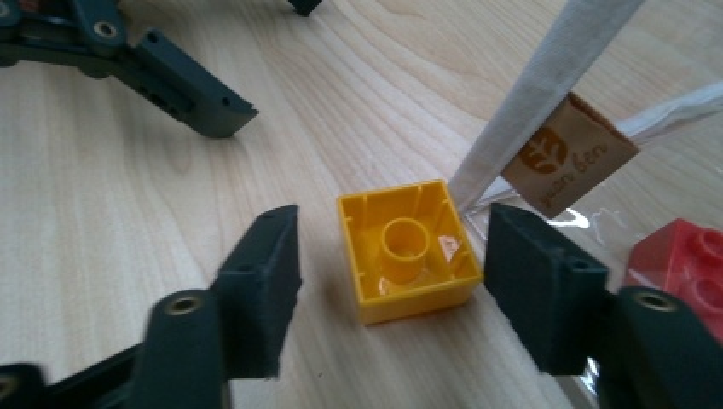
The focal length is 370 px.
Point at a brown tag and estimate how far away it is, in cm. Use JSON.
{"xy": [568, 154], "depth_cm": 8.3}
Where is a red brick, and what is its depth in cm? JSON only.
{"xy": [682, 256], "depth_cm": 9.8}
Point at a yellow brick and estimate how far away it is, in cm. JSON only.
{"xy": [406, 247], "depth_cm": 9.9}
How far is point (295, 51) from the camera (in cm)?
17.5
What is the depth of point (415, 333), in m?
0.106
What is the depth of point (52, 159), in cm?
13.8
